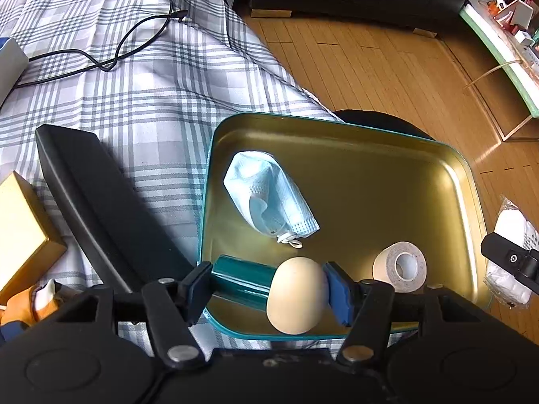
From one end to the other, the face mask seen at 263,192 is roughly 8.2 cm.
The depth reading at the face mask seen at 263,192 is 21.3 cm.
